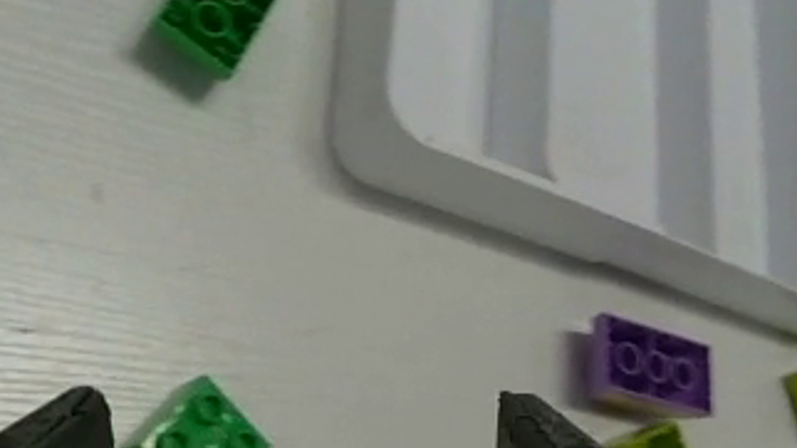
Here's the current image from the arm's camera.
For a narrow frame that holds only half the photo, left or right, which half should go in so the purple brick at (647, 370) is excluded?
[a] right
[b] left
b
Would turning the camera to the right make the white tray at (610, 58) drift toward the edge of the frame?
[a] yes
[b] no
b
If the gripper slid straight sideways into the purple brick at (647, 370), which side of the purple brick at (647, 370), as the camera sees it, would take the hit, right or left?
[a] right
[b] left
b
